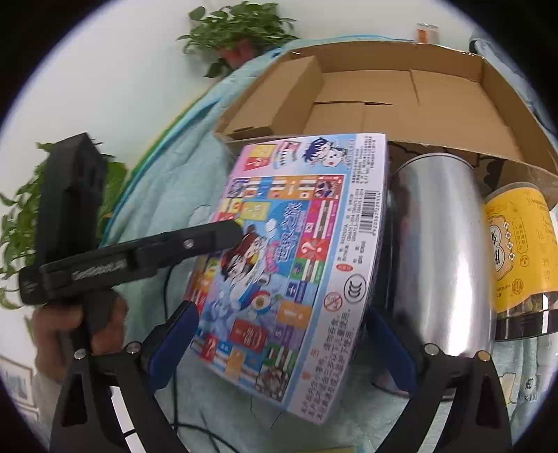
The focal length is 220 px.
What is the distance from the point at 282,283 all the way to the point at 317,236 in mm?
33

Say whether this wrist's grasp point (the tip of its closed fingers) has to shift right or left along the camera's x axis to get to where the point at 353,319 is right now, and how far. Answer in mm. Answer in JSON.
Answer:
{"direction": "right", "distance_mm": 37}

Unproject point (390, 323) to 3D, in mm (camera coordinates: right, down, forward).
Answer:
(52, 40, 86)

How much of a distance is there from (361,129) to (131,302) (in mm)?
400

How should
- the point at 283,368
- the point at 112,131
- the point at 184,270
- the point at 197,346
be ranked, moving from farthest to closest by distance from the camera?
the point at 112,131 → the point at 184,270 → the point at 197,346 → the point at 283,368

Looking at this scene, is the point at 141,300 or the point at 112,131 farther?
the point at 112,131

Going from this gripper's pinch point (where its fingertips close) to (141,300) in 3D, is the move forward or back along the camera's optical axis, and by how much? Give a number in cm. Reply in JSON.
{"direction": "forward", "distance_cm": 11.9}

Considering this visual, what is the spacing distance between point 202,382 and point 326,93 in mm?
456

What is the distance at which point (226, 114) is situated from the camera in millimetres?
254

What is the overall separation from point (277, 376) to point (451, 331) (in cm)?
9.8

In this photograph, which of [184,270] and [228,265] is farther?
[184,270]

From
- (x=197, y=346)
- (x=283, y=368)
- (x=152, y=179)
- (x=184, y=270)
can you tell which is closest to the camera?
(x=283, y=368)

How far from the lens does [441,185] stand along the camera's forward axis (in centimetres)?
9.8

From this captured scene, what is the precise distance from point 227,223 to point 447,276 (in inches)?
5.36

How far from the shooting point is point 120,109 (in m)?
0.445

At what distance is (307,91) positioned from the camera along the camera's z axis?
0.927ft

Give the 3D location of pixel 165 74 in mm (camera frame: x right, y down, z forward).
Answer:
(-414, -596, 525)

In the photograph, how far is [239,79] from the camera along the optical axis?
44.4cm

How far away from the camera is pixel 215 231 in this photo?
133 millimetres

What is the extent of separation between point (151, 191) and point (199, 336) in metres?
0.317

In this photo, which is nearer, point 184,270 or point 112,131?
point 184,270

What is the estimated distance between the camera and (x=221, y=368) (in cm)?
11.9

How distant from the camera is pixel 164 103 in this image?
1.886 feet

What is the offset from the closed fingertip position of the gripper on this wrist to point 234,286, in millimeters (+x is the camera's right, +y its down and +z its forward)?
(-30, -5, 6)

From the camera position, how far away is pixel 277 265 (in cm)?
12.6

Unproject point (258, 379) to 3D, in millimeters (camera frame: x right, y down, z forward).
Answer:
(-12, 83, 106)

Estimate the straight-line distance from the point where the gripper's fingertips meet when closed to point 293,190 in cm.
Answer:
6.9
